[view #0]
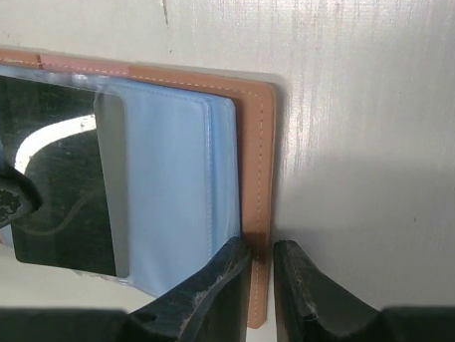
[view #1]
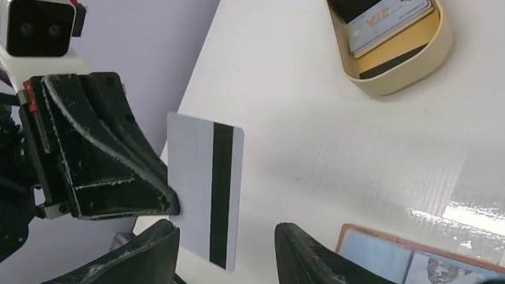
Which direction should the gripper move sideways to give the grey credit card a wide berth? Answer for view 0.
right
